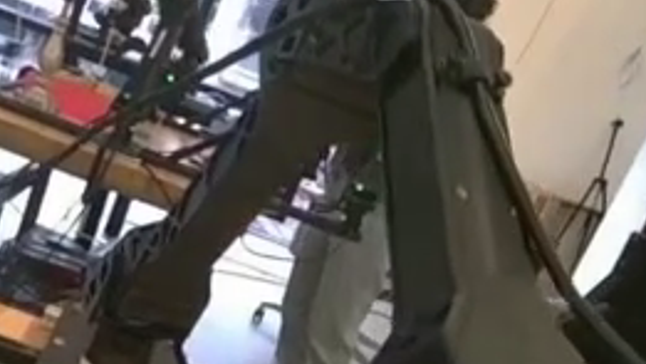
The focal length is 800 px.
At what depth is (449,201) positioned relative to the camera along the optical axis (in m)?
0.302

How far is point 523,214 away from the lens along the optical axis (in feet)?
1.053

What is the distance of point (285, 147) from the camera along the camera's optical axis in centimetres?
47.3

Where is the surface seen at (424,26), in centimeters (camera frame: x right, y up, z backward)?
(3.9, 6.3, -35.4)

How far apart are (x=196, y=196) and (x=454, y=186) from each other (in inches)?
10.08

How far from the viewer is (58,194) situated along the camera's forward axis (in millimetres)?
3130

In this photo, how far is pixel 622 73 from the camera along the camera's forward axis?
13.665 feet

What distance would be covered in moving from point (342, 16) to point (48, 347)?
0.412 m

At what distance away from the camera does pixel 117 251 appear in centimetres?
60.7

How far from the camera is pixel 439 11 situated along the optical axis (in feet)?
1.186

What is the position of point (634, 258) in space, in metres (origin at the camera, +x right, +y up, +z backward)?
(0.231, -0.061, -0.659)

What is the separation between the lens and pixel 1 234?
9.218 feet

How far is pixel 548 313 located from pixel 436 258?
1.71 inches

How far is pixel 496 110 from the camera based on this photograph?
1.180 feet

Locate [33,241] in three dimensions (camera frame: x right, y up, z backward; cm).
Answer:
(-108.0, -21.4, -287.4)

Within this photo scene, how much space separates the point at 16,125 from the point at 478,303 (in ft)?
5.580
